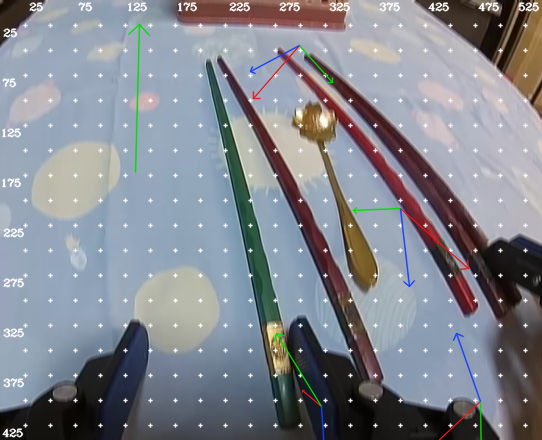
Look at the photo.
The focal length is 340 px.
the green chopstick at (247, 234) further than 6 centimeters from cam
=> Yes
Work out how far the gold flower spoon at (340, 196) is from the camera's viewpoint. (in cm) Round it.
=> 17
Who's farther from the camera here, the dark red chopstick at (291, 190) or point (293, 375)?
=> dark red chopstick at (291, 190)
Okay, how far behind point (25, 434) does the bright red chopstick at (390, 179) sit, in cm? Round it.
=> 13
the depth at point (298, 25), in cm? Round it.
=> 31
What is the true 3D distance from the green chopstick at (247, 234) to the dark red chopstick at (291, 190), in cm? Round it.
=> 3
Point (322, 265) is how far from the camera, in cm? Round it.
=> 14
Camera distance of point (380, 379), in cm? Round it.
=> 12
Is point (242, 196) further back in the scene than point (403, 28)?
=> No
